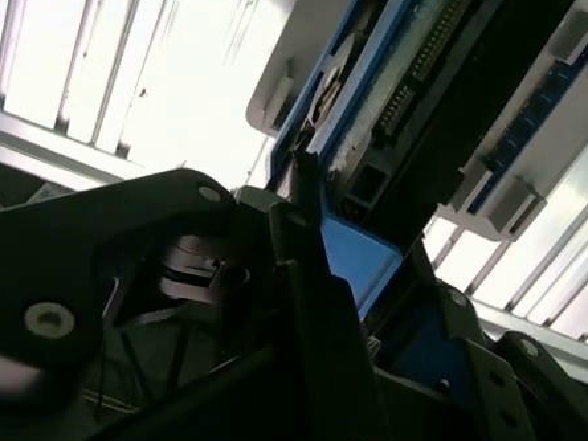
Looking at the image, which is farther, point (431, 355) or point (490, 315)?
point (490, 315)

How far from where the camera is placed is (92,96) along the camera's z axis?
1.112 ft

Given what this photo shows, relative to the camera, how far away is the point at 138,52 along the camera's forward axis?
327 millimetres

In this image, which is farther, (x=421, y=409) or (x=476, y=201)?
(x=476, y=201)

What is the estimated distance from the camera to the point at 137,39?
1.060 ft

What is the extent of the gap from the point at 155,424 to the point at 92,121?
0.315 metres

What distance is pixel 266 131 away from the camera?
341 mm

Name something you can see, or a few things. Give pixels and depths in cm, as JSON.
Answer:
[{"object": "disk", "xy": [474, 60], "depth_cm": 10.6}]

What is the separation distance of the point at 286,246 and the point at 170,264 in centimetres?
2.4

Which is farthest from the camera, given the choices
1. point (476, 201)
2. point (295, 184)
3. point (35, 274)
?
point (476, 201)

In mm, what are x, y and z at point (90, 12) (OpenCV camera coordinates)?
(-119, -122, 316)

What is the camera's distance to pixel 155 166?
1.184 ft

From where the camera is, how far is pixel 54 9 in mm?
315

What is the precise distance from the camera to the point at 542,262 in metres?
0.401

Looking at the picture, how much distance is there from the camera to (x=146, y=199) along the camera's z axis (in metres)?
0.098

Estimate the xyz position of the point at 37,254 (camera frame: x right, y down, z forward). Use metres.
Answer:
(-0.036, 0.005, 0.075)

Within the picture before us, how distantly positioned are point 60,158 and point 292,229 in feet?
0.968

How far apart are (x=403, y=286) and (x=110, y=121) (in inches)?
10.69
